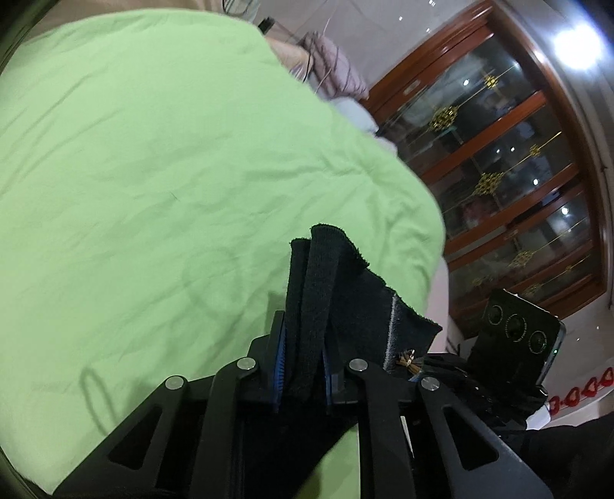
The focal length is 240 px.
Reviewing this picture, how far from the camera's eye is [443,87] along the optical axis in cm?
136.5

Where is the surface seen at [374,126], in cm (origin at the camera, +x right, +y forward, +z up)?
(44.9, 129.7, 83.1)

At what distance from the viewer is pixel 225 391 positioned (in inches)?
2.40

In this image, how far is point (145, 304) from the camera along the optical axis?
0.416 feet

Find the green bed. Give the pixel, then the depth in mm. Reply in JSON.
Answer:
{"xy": [153, 153], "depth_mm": 166}

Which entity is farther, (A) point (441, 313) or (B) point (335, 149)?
(A) point (441, 313)

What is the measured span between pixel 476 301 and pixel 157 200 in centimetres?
267.9

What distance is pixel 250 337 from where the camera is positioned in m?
0.156

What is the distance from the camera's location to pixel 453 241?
190.3 cm

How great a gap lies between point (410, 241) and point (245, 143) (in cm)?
27.9

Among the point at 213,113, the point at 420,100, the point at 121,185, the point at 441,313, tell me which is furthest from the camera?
the point at 420,100

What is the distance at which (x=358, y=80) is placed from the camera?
3.678 feet

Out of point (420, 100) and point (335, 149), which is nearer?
point (335, 149)

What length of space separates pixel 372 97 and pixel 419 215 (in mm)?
1563

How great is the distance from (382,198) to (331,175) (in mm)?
102

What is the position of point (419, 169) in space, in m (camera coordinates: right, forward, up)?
(1.038, 1.848, 0.793)

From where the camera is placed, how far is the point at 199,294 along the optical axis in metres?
0.149

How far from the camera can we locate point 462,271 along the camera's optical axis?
1947 mm
